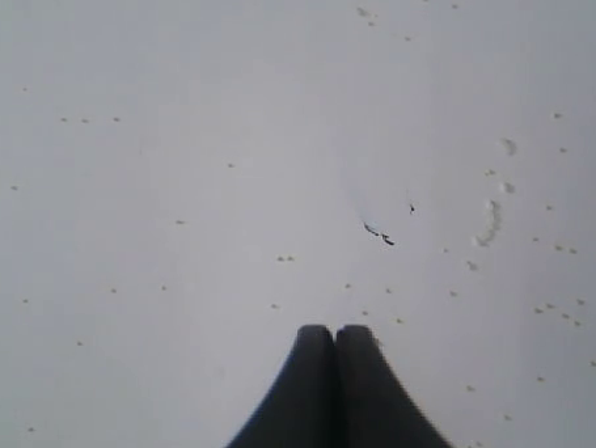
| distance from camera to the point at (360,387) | 9 centimeters |
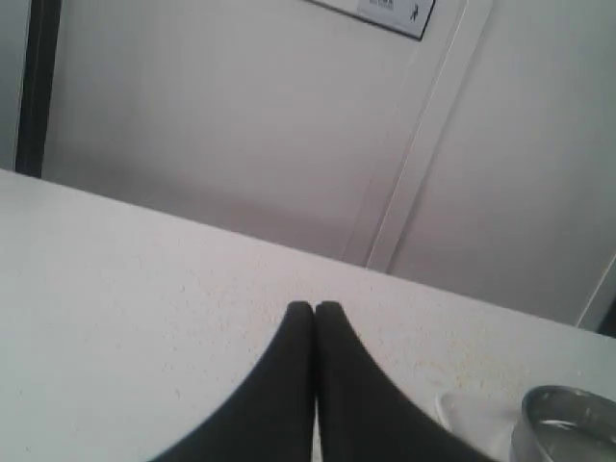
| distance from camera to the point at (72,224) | 62 centimeters |
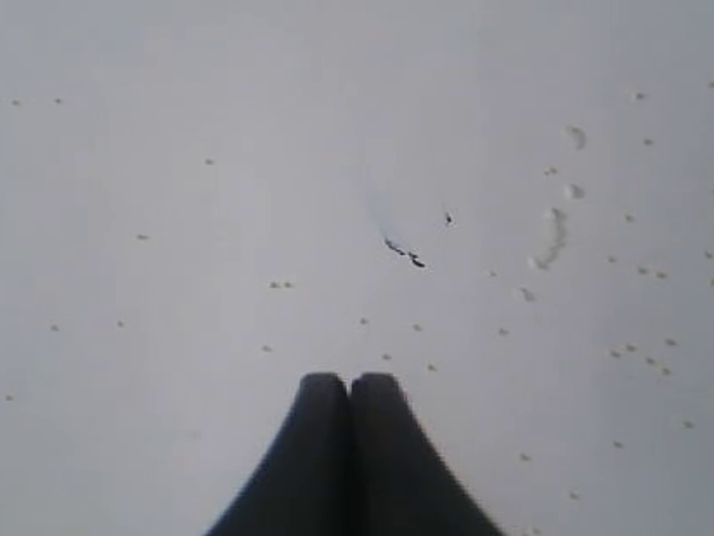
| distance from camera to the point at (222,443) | 27 centimeters |
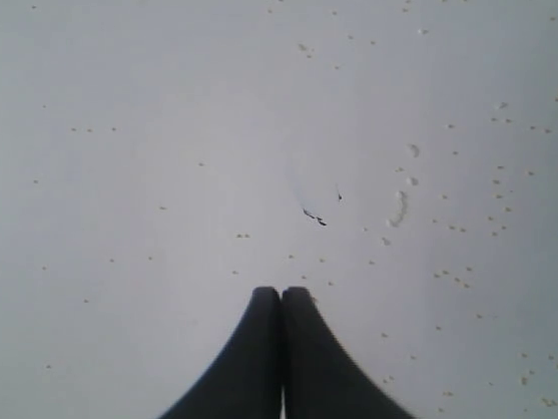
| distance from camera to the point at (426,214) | 25 centimeters |
